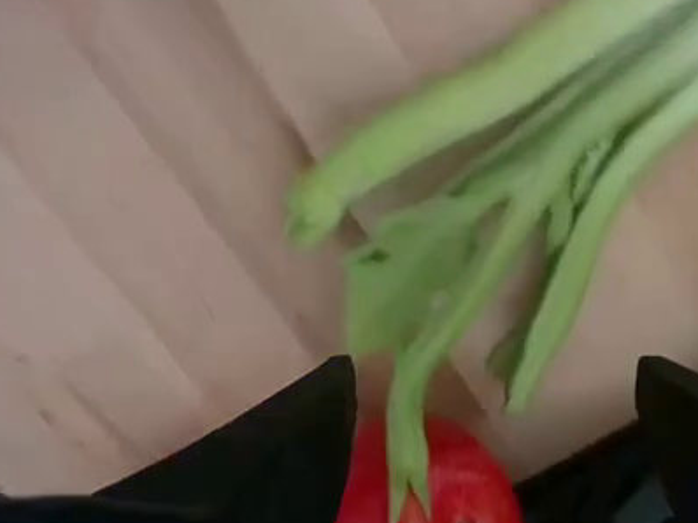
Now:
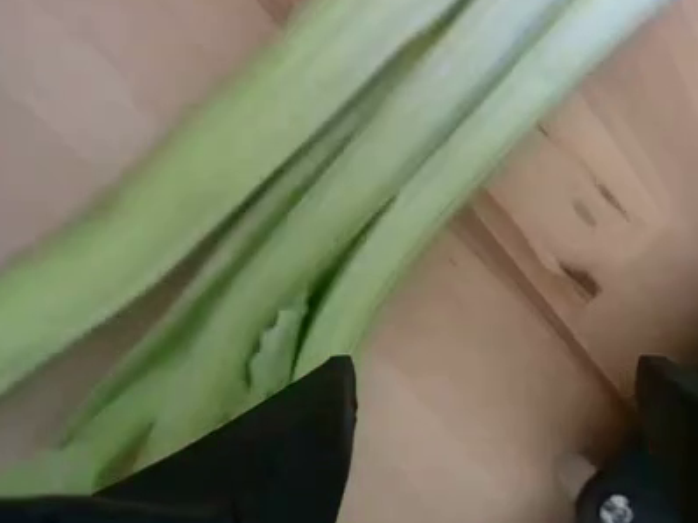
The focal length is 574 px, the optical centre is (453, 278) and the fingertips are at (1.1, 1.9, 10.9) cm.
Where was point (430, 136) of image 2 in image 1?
out of view
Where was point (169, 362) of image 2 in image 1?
[520, 161]
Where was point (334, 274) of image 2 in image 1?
[634, 126]
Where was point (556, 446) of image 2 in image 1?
out of view
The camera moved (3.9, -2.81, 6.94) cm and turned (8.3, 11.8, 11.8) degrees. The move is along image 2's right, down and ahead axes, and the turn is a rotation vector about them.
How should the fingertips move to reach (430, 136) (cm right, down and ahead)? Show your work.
In image 1: out of view, so can't triangulate
Depth ≈ 12.2 cm
Right of the camera = (x − centre x) × depth / focal length = (430 − 453) × 12.2 / 574 = -0.5 cm
Down from the camera = (y − centre y) × depth / focal length = (136 − 278) × 12.2 / 574 = -3.0 cm
From the fingertips = (right, down, depth) − fingertips = (-0.5, -3.0, 12.2) − (1.1, 1.9, 10.9) = (-1.6, -4.9, 1.3) cm
Between the fingers? no
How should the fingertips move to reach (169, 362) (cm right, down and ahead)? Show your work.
In image 1: (520, 161)
Lens distortion: small
With the camera's turn undone = (520, 161) rotated by (-8.3, -11.8, -11.8) degrees = (385, 246)
Shift in x = 385 − 169 = 216 px
Pixels from centre = 385 − 453 = -68 px
Depth = (focal length × move right − pixels from centre × move ahead) / shift = (574 × 3.9 − (-68) × 6.94) / 216 = (2238.6 − (-471.92)) / 216 = 2710.52 / 216 = 12.5 cm
Right of the camera = (x − centre x) × depth / focal length = (169 − 453) × 12.5 / 574 = -6.2 cm
Down from the camera = (y − centre y) × depth / focal length = (362 − 278) × 12.5 / 574 = 1.8 cm
From the fingertips = (right, down, depth) − fingertips = (-6.2, 1.8, 12.5) − (1.1, 1.9, 10.9) = (-7.3, -0.1, 1.6) cm
Between the fingers? no
